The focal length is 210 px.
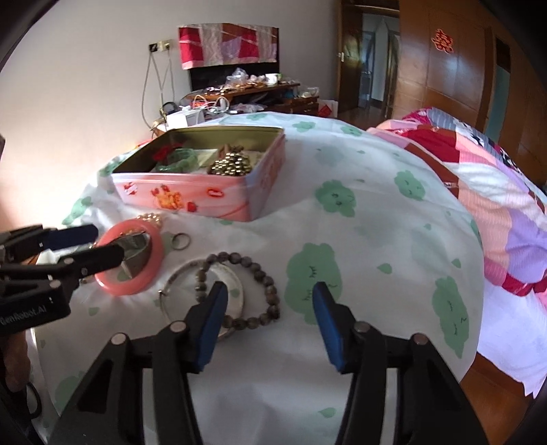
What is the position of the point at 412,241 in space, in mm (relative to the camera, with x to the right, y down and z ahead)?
(136, 8, 163)

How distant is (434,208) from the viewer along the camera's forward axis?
18.9 centimetres

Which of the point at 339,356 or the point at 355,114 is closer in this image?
the point at 339,356

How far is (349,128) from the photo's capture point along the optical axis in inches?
14.22

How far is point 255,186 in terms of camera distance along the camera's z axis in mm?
178

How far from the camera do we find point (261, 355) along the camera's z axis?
109 millimetres

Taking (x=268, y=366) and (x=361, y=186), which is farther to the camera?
(x=361, y=186)

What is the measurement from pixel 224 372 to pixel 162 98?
1608 mm

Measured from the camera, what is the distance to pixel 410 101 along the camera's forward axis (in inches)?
71.68

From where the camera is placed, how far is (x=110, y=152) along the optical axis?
1.062 metres

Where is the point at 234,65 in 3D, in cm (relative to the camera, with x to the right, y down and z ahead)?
(-25.3, -127.9, 120.2)

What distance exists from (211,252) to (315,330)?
103mm

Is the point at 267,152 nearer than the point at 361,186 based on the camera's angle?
Yes

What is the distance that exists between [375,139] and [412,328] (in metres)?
0.340

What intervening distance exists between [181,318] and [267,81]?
1.624m

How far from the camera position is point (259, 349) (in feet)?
0.369

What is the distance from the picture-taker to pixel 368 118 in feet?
8.939
